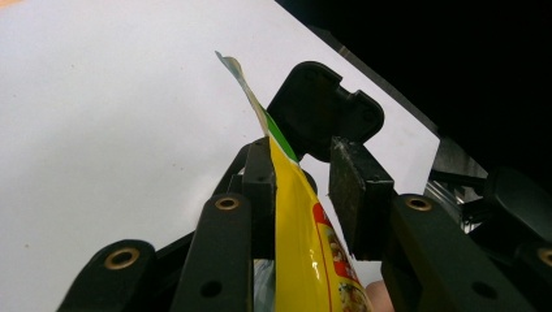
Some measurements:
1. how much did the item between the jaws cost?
Can't tell from the photo
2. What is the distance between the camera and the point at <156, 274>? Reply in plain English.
The depth of the point at <156, 274> is 63 millimeters.
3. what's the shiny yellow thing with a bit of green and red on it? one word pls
Packet
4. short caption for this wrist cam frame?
Gripper around a yellow packet
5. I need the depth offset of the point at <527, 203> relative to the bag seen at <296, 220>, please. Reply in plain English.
With the bag seen at <296, 220> set to zero depth, the point at <527, 203> sits at 277 millimeters.
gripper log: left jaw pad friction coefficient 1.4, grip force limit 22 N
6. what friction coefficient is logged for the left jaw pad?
The left jaw pad's friction coefficient is logged as 1.4.
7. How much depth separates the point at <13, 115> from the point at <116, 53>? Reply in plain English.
The depth of the point at <116, 53> exceeds that of the point at <13, 115> by 62 millimeters.
